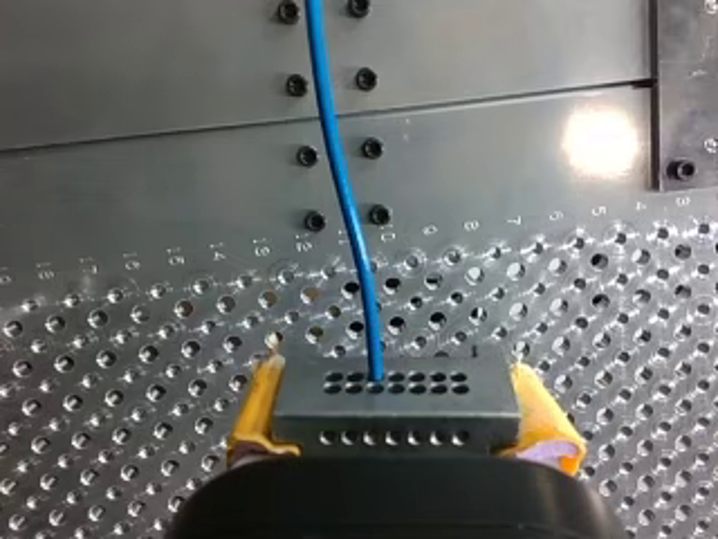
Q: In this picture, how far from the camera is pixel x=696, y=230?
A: 12.6 in
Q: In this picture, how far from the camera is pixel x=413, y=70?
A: 12.0 in
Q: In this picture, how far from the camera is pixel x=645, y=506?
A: 13.7 in
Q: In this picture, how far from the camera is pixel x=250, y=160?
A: 12.3 in
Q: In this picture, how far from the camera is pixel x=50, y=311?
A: 12.8 in
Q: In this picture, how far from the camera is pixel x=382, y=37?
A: 11.9 in
